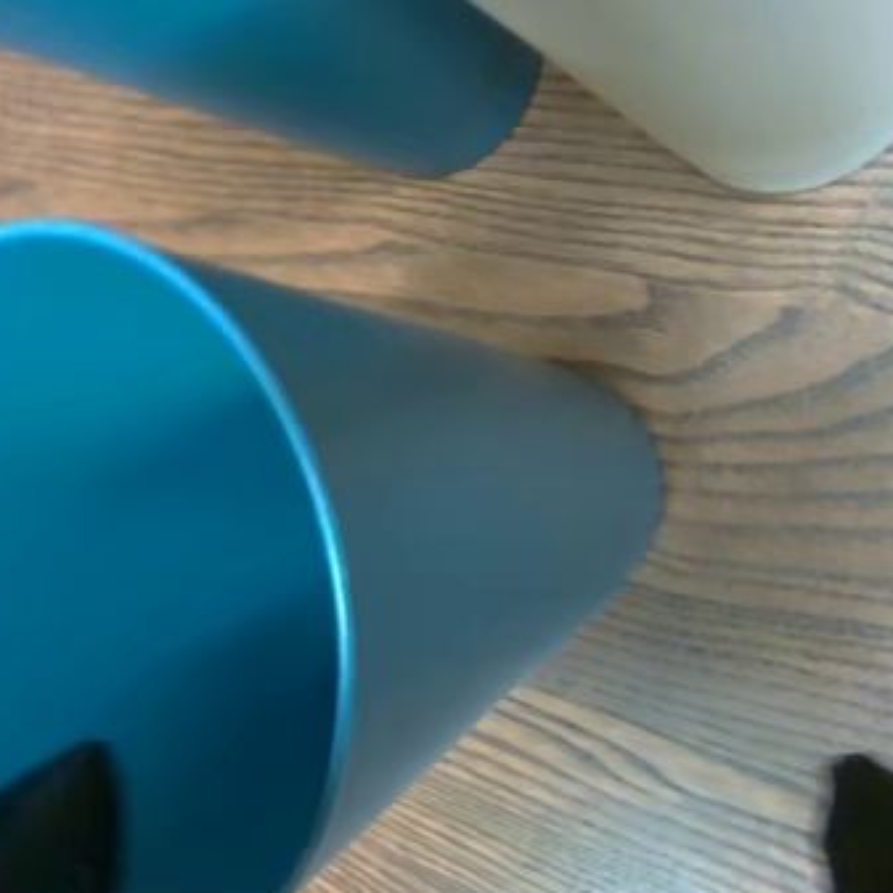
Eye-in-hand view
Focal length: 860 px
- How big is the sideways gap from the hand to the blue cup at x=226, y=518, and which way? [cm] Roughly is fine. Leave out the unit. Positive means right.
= -5
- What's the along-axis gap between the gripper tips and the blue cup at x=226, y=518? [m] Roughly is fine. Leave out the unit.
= 0.09
